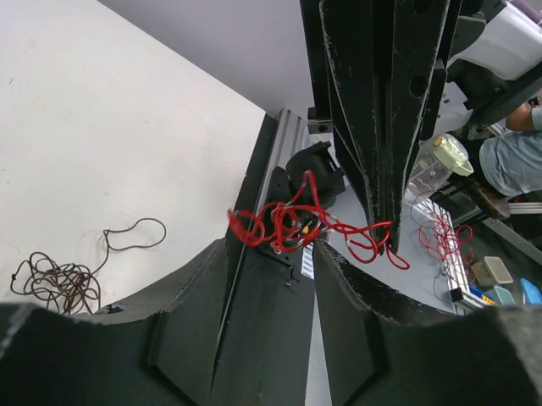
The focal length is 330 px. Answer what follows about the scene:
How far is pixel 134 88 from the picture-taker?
0.546m

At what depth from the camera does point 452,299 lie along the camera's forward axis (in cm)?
74.6

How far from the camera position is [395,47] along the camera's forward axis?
0.144 meters

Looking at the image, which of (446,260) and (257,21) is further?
(446,260)

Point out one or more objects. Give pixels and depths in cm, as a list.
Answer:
- white table (102,127): 47.1 cm

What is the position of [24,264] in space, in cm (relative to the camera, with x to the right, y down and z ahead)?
(-25.3, 5.7, 33.5)

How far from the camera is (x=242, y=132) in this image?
645 millimetres

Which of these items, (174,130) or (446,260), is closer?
(174,130)

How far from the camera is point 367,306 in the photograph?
0.245 ft

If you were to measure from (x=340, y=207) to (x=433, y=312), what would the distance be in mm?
634

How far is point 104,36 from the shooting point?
56.9cm

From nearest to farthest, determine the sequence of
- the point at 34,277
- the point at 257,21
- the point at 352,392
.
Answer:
the point at 352,392
the point at 34,277
the point at 257,21

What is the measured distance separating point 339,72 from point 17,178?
389 millimetres

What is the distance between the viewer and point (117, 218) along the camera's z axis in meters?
0.414

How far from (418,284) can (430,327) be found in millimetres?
741

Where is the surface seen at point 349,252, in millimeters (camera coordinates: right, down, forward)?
(144, 84, 632)

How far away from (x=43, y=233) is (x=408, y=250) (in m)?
0.685

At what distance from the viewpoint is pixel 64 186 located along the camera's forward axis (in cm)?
39.8
